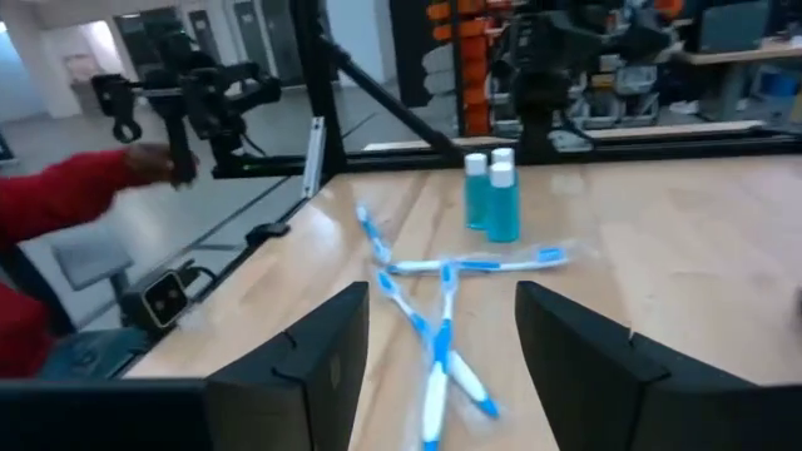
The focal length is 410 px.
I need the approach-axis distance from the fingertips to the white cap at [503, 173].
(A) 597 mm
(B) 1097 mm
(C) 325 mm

C

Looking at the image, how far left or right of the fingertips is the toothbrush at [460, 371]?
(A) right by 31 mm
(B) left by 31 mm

A

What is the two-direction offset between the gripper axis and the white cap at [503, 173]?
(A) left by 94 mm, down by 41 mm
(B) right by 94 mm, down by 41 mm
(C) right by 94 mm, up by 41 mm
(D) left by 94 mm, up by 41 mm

B

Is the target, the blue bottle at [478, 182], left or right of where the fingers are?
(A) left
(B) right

B

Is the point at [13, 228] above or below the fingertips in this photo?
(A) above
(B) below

A

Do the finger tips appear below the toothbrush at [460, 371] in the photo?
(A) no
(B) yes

A

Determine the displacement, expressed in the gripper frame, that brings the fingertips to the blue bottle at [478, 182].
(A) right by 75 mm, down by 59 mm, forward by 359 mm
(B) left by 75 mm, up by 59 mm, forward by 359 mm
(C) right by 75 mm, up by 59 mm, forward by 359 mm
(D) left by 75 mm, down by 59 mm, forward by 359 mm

A

